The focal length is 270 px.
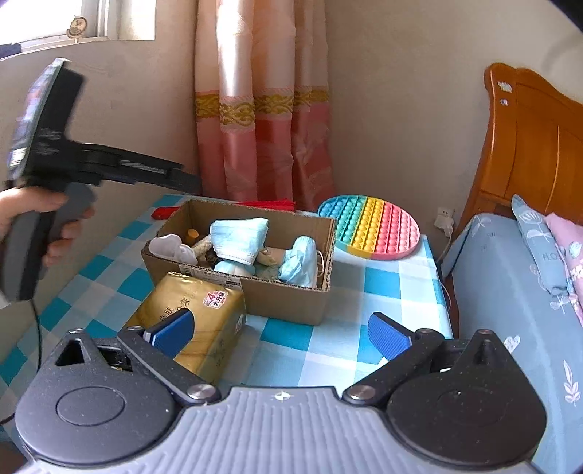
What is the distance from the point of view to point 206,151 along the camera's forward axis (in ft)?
2.10

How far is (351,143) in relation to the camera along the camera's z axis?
3.392 feet

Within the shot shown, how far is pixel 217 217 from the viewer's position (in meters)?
0.41

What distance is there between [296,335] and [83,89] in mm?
475

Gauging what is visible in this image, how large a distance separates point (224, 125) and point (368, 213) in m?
0.34

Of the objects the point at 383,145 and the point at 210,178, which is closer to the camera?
the point at 210,178

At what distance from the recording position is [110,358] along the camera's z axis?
0.08m

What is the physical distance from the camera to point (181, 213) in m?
0.38

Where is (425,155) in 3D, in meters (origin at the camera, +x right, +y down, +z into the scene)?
(0.588, -0.392, 0.964)

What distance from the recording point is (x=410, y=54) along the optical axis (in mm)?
742

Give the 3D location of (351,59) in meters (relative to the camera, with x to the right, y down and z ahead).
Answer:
(0.261, -0.734, 0.830)

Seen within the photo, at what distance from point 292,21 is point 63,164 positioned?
1.859ft

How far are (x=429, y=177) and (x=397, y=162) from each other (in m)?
0.16

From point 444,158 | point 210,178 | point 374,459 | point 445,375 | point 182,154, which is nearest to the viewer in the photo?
point 374,459

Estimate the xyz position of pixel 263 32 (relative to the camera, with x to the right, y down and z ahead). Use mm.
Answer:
(-43, -464, 439)

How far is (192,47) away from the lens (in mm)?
493

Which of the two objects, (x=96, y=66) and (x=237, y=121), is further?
(x=237, y=121)

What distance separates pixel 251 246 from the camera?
312 mm

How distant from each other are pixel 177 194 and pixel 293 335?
43.1 cm

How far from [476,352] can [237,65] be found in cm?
55.3

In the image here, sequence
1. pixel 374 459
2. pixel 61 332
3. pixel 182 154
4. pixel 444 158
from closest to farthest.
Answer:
1. pixel 374 459
2. pixel 61 332
3. pixel 182 154
4. pixel 444 158

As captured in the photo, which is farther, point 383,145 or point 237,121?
point 383,145

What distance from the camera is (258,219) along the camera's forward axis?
1.058ft
